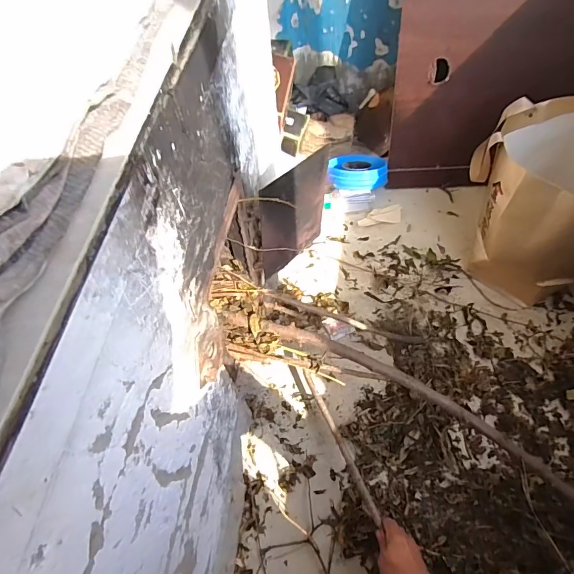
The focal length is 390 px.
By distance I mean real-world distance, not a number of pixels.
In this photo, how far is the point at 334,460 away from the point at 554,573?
1.316 feet

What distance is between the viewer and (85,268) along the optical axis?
242mm

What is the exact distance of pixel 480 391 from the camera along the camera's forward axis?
2.493ft

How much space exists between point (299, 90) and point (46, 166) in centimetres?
99.4

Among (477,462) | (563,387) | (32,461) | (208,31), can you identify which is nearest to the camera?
(32,461)

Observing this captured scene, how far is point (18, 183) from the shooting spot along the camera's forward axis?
251 mm

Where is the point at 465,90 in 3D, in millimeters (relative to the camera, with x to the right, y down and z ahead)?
(427, -453, 983)

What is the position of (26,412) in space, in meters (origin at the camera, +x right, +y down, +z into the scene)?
(-0.130, 0.065, 0.195)

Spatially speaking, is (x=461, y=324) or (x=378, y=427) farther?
(x=461, y=324)

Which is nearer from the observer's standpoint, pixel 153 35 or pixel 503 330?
pixel 153 35

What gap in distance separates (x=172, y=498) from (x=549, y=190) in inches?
31.29

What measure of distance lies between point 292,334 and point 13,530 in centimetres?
48.6

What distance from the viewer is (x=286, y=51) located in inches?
41.99

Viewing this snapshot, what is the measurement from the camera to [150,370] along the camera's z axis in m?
0.337

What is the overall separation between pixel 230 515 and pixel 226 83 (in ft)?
2.035

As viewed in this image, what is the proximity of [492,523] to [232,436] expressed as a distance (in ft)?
1.580

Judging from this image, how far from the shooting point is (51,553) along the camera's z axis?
22.0cm

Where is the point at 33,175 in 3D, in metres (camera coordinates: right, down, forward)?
(-0.152, -0.064, 0.257)

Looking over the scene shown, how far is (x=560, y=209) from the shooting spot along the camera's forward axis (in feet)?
2.372

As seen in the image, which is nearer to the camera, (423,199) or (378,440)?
(378,440)

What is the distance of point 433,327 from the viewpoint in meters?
0.849

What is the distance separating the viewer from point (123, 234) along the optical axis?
0.282 m

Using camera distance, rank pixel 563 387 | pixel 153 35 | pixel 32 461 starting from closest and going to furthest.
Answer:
pixel 32 461 → pixel 153 35 → pixel 563 387
